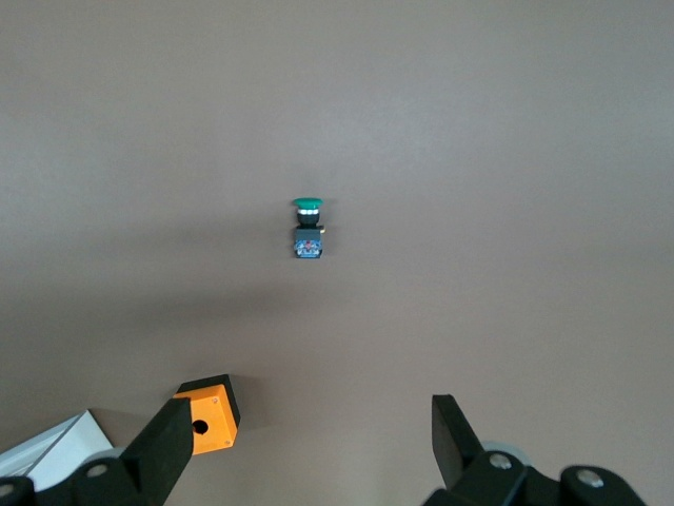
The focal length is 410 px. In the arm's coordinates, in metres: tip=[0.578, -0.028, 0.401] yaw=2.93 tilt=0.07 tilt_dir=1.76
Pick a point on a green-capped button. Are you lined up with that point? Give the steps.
Green-capped button: at (308, 227)
Going straight down, the gripper lands at: (320, 248)
Gap right in the image ~ -0.016 m
Gap up in the image ~ 0.027 m
Image right, in the arm's axes = (cos(yaw), sin(yaw)) = (cos(2.93), sin(2.93)) = (-0.978, 0.210)
Image up, in the arm's axes = (-sin(yaw), cos(yaw)) = (-0.210, -0.978)
Move = gap right * image right + gap up * image up = -0.016 * (-0.978, 0.210) + 0.027 * (-0.210, -0.978) = (0.010, -0.030) m
Goal = tip + move = (0.578, -0.028) + (0.010, -0.030) = (0.588, -0.058) m
Distance to move = sqrt(0.010**2 + (-0.030)**2) = 0.032 m
Lined up (within 0.02 m)? 0.032 >= 0.02, so no
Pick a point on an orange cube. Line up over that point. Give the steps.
Orange cube: at (210, 416)
Going straight down, the gripper lands at: (320, 248)
Gap right in the image ~ -0.153 m
Gap up in the image ~ -0.221 m
Image right, in the arm's axes = (cos(yaw), sin(yaw)) = (cos(2.93), sin(2.93)) = (-0.978, 0.210)
Image up, in the arm's axes = (-sin(yaw), cos(yaw)) = (-0.210, -0.978)
Move = gap right * image right + gap up * image up = -0.153 * (-0.978, 0.210) + (-0.221) * (-0.210, -0.978) = (0.196, 0.184) m
Goal = tip + move = (0.578, -0.028) + (0.196, 0.184) = (0.774, 0.156) m
Distance to move = sqrt(0.196**2 + 0.184**2) = 0.269 m
Lined up to begin with (within 0.02 m)? 0.269 >= 0.02, so no
